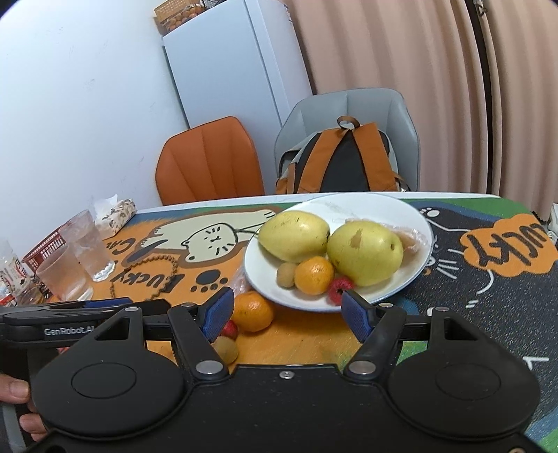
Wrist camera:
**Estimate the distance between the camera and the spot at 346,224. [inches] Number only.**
9.6

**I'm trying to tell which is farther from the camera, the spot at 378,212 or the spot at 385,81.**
spot at 385,81

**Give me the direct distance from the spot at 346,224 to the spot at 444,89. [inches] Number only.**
52.0

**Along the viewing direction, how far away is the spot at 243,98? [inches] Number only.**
39.7

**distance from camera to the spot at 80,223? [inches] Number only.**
13.9

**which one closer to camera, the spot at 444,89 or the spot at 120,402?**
spot at 120,402

